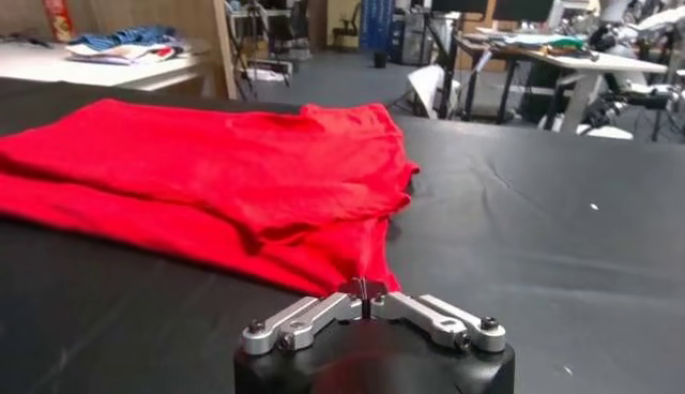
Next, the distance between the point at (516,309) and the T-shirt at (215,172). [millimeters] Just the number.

303

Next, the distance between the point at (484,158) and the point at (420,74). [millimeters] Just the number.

2807

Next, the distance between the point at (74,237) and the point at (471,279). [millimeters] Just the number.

316

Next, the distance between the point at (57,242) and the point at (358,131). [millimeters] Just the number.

362

